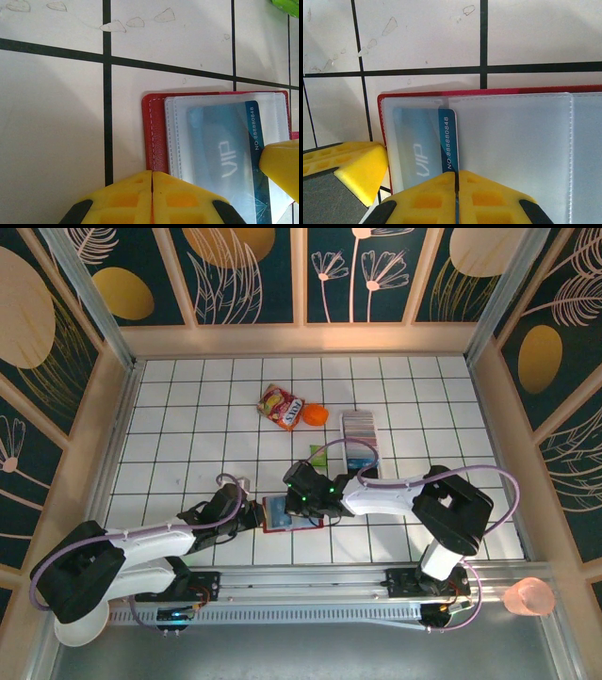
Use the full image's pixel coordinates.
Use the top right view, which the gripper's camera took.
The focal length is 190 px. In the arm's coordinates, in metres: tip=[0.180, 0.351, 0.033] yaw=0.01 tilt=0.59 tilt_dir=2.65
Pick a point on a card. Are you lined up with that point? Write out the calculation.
Card: at (447, 139)
Where the gripper would land: (466, 172)
Error right in the picture ≈ -0.010 m
Error up in the picture ≈ 0.018 m
Picture right, in the arm's axes = (cos(yaw), sin(yaw)) = (cos(0.01), sin(0.01)) = (1.000, 0.010)
Picture up, in the arm's axes = (-sin(yaw), cos(yaw)) = (-0.010, 1.000)
Move = error right · picture right + error up · picture up = -0.010 · (1.000, 0.010) + 0.018 · (-0.010, 1.000) = (-0.010, 0.018) m
Target = tip + move = (0.180, 0.351) + (-0.010, 0.018) = (0.170, 0.369) m
Distance to move = √((-0.010)² + 0.018²) = 0.021 m
Lined up (within 0.02 m)? 0.021 ≥ 0.02, so no
